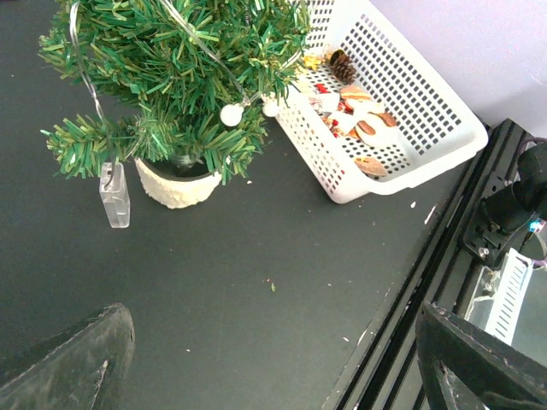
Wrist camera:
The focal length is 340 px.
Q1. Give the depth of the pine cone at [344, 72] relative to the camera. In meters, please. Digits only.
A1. 0.576

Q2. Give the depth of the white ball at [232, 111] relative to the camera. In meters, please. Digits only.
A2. 0.239

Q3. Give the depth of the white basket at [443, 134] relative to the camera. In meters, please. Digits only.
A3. 0.508

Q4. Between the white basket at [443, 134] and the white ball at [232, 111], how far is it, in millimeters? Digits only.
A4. 396

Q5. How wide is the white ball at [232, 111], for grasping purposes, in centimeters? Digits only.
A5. 1.5

